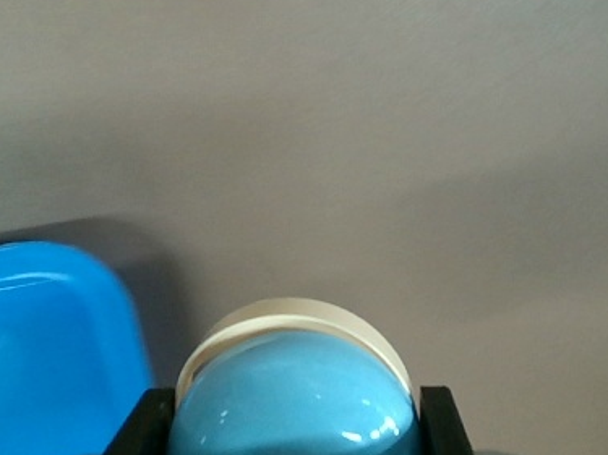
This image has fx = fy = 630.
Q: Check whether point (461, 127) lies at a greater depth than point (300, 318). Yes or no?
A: Yes.
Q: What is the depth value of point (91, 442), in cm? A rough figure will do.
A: It's roughly 30 cm from the lens.
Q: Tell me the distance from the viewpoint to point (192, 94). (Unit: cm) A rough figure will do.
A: I'd say 26 cm.
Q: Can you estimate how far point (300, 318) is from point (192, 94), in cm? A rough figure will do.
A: Approximately 15 cm.
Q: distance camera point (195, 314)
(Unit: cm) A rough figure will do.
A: It's roughly 29 cm from the lens.
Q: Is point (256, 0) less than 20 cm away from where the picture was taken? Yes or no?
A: No.
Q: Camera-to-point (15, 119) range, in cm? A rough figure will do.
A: 26 cm.
